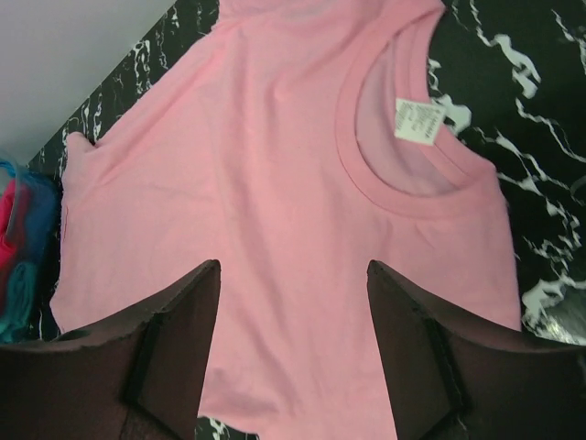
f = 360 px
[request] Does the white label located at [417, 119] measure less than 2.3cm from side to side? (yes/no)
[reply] No.
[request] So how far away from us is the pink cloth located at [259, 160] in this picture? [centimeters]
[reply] About 36.3cm.
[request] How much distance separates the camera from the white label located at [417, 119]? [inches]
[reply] About 10.8in.
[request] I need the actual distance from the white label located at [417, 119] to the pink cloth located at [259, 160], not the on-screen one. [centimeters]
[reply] About 15.8cm.
